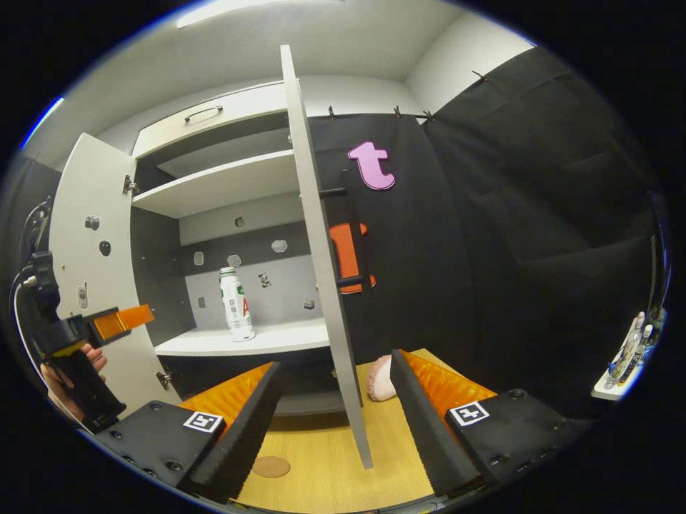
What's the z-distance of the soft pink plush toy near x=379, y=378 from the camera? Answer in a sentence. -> Looking through the camera, the soft pink plush toy near x=379, y=378 is about 70.3 cm away.
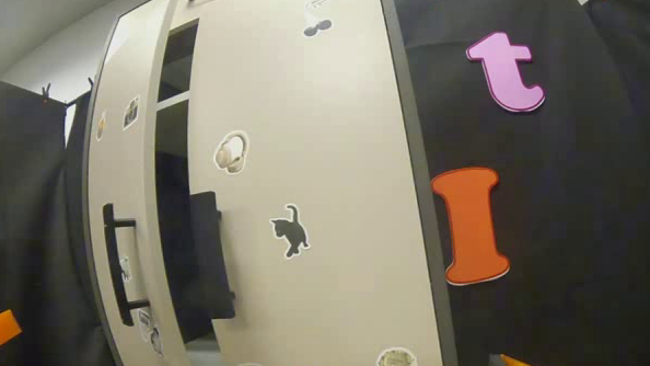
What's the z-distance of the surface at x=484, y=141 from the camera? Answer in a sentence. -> Looking through the camera, the surface at x=484, y=141 is about 82.6 cm away.
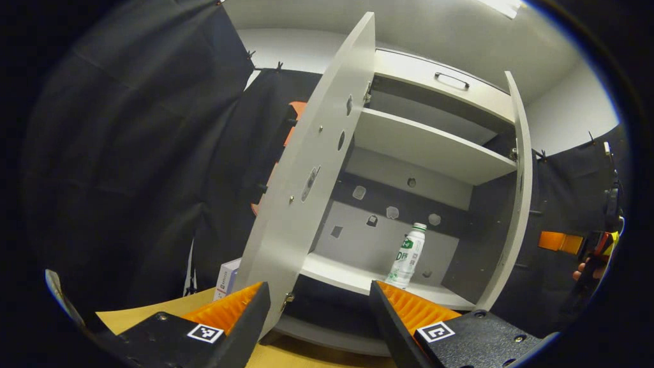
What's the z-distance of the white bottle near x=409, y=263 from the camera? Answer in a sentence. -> Looking through the camera, the white bottle near x=409, y=263 is about 43.3 cm away.
